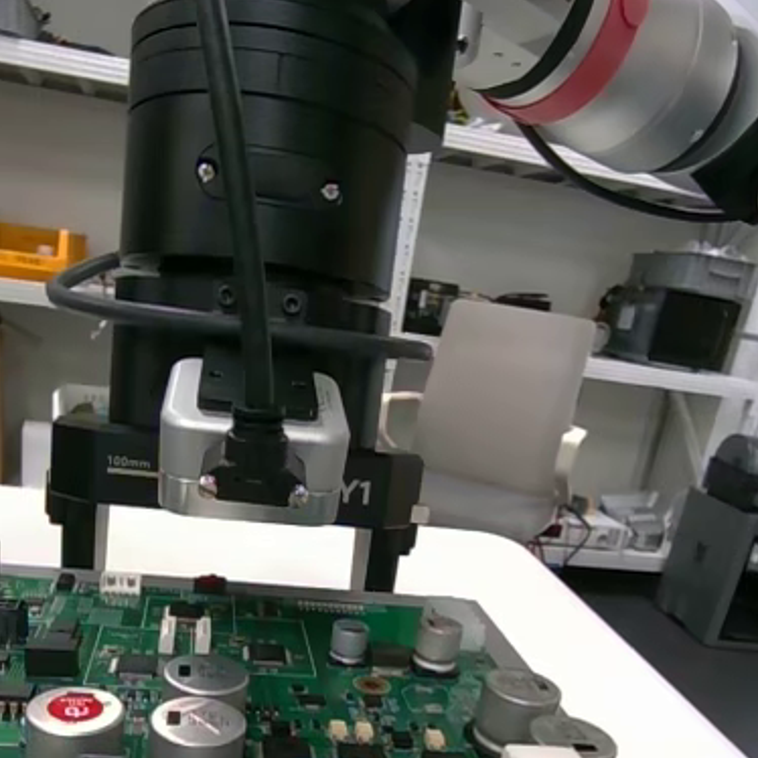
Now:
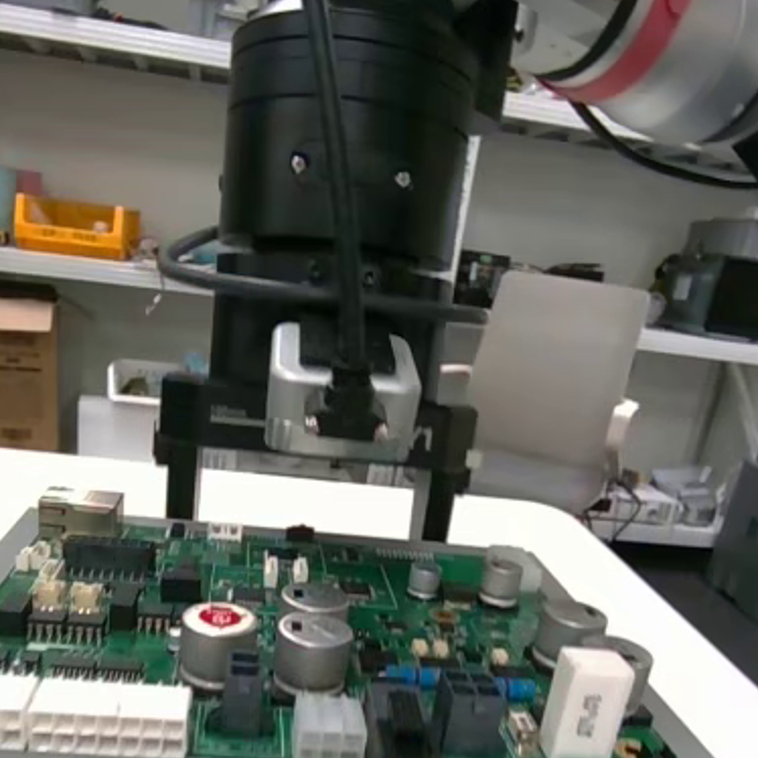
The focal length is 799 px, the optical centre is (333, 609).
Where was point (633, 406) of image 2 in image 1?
[581, 433]
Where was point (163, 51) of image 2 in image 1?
[108, 76]
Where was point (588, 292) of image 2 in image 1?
[536, 321]
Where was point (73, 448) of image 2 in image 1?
[16, 476]
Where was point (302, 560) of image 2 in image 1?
[207, 620]
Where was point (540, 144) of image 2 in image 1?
[486, 177]
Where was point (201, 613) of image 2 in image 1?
[52, 702]
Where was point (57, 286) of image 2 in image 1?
[0, 310]
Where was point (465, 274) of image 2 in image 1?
[414, 302]
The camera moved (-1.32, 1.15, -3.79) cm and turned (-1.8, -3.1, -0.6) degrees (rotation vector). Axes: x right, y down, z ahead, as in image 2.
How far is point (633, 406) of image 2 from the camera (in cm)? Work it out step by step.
In image 1: (581, 433)
Lens distortion: small
With the camera's turn undone = (581, 433) rotated by (1.8, 3.1, 0.6) degrees = (633, 406)
Shift in x = 633 - 633 = 0 px, too small to triangulate
Depth ~ 212.5 cm
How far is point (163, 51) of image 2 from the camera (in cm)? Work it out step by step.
In image 1: (108, 76)
Lens distortion: too large to triangulate
Depth ~ 217.8 cm
